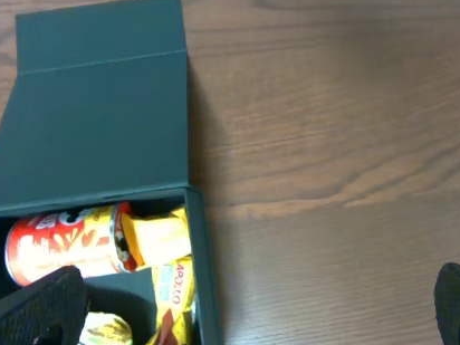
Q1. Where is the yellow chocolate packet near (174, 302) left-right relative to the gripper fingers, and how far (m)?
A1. Left: 0.081 m

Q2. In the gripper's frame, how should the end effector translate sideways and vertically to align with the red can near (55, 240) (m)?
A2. Left: 0.182 m and down: 0.131 m

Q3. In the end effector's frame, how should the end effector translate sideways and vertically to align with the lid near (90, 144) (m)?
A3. Left: 0.162 m and down: 0.062 m

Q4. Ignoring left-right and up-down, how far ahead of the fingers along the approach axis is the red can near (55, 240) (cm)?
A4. 19.4 cm

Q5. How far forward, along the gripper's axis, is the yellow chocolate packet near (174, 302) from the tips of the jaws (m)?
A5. 0.196 m

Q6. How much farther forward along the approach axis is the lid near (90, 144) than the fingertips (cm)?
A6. 25.5 cm

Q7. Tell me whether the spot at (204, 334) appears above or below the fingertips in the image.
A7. Below

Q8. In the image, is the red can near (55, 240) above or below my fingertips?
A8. Above

